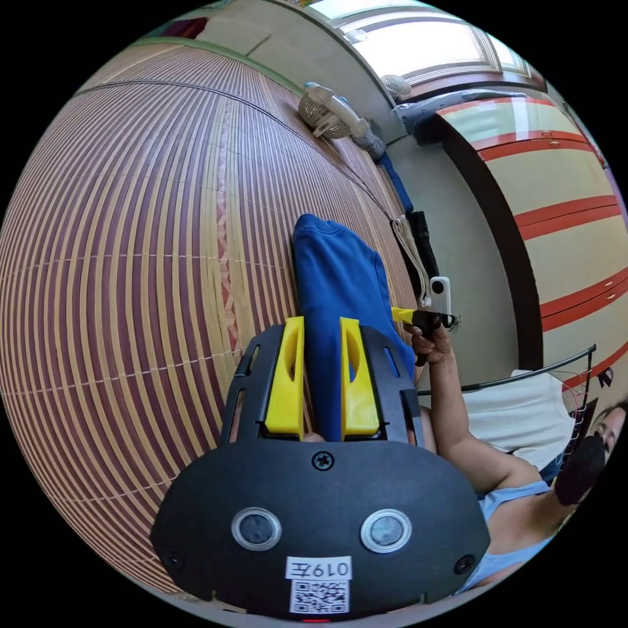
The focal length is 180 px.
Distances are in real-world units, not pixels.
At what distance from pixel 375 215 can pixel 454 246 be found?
2.082m

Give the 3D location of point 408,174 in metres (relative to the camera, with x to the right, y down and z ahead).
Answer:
(1.536, -2.473, 2.308)

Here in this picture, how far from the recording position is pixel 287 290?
34.3 cm

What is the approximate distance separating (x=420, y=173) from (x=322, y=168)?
2855mm

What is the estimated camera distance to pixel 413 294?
3.915 feet

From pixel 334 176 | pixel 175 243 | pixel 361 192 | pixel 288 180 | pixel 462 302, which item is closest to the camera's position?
pixel 175 243

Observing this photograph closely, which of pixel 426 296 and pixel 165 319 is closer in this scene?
pixel 165 319

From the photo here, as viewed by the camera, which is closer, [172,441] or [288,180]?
[172,441]

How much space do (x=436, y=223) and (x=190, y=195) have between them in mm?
3165

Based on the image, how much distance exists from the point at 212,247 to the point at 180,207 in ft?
0.305

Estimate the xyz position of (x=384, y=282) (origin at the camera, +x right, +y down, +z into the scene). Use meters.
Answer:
(0.238, -0.136, 0.626)

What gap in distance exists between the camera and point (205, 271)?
0.233 metres

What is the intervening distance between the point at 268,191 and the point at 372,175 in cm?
177.0

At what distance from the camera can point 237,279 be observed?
0.884ft

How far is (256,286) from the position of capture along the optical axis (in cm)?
29.3

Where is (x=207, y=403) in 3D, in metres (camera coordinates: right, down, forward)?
(-0.143, 0.108, 0.197)

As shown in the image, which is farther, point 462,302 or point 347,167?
point 462,302

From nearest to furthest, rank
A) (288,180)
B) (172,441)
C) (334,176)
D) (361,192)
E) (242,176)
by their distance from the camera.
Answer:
(172,441), (242,176), (288,180), (334,176), (361,192)

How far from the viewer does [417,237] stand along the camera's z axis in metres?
1.252

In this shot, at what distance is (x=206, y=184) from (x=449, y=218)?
3.155m

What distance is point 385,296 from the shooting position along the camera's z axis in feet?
1.998

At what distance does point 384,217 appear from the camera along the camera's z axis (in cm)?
118.8

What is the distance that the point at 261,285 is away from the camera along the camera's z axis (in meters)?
0.303
